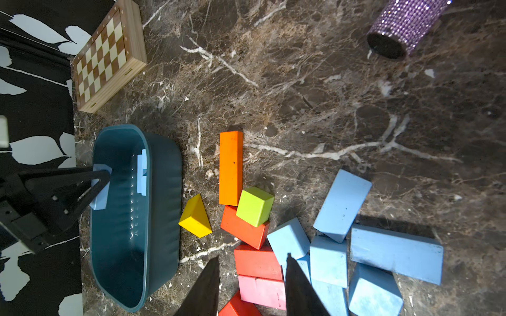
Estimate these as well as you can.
> Roughly how long would you say the blue block at pixel (350, 188) is? Tell me briefly.
Roughly 60 millimetres.
> Tell me which of the blue block at pixel (350, 188) and the pink block at pixel (261, 291) is more distant from the lens. Answer in a sentence.
My answer is the pink block.
> Report the depth value at the blue brick at pixel (329, 265). Tell me briefly.
About 158 millimetres.
> The blue block at pixel (350, 188) to the blue brick at pixel (329, 265), how far? Tell me briefly.
Around 67 millimetres.
